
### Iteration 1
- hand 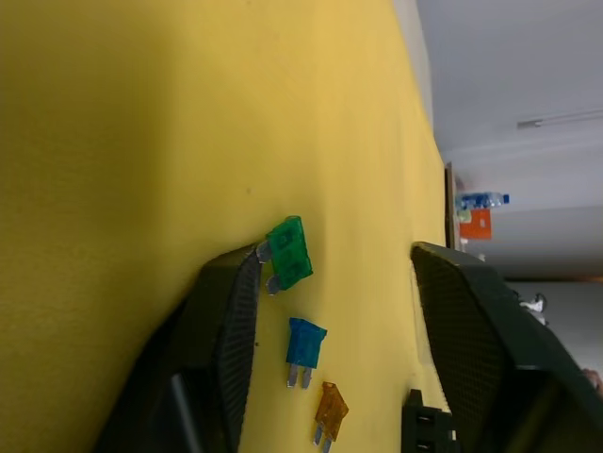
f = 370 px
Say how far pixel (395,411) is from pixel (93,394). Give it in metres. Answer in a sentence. That's roughly 0.213 metres.
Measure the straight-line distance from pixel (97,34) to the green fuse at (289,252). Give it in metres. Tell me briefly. roughly 0.068 metres
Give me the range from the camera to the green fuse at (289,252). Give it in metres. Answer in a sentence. I'd say 0.108 metres.

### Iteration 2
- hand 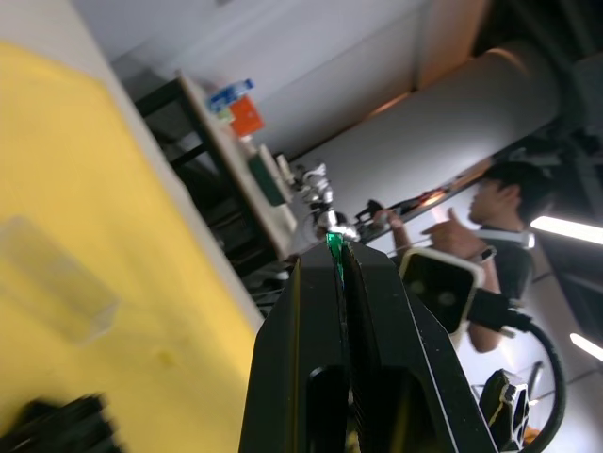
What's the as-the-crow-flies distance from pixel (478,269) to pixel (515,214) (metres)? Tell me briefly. approx 1.017 metres
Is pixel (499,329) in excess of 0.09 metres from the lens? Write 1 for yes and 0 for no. 1

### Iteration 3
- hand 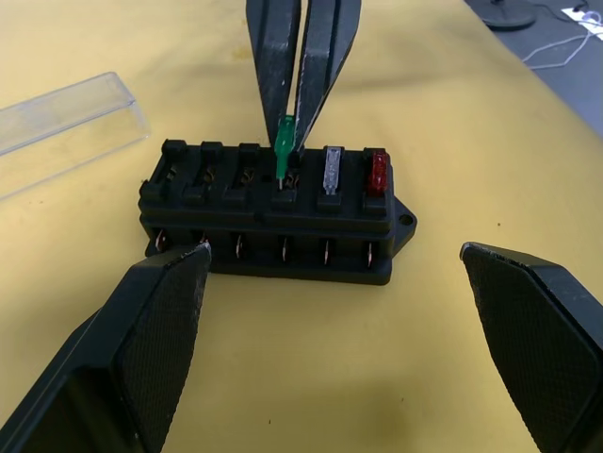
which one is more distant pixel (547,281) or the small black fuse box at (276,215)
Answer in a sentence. It would be the small black fuse box at (276,215).
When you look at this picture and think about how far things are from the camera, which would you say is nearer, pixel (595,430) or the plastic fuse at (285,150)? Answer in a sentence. It's pixel (595,430).
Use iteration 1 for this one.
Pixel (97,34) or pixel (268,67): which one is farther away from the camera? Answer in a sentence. Pixel (268,67) is the more distant one.
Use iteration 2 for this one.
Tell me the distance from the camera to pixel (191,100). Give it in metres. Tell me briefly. Maybe 1.213 metres.

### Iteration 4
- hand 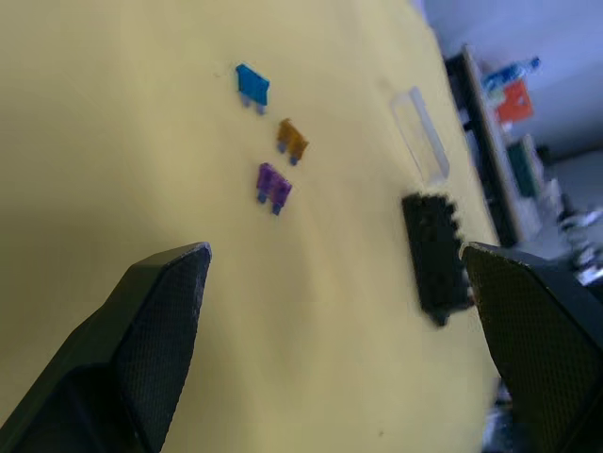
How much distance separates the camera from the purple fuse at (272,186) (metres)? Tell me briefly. Looks like 0.170 metres.
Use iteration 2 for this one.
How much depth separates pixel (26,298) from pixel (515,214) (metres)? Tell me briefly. About 0.870 metres.
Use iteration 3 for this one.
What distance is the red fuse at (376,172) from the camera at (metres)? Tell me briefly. Maybe 0.124 metres.
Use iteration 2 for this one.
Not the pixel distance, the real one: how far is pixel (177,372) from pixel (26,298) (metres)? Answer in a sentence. They're about 0.151 metres apart.
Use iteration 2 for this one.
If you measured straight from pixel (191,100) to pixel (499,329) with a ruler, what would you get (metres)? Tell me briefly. Straight line: 1.202 metres.
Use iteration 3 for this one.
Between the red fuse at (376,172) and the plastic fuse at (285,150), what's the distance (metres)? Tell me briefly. About 0.031 metres, straight-line.
